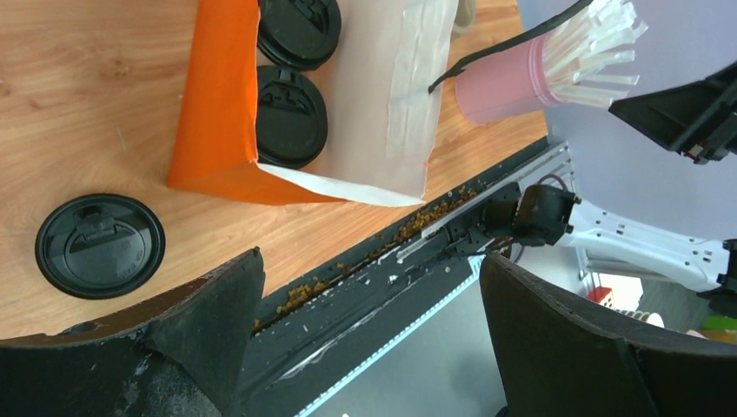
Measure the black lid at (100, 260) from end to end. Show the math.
Real size ≈ 9.1 cm
Endpoints: (100, 194), (100, 298)
Size in pixels = 298 - 194 = 104 px
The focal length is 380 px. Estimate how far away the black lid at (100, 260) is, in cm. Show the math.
Distance = focal length · real size / size in pixels = 380 · 9.1 / 104 = 33.2 cm
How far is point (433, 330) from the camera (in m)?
0.589
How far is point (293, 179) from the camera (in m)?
0.184
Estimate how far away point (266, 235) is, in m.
0.440
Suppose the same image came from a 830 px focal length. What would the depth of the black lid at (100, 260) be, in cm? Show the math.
Distance = focal length · real size / size in pixels = 830 · 9.1 / 104 = 72.6 cm
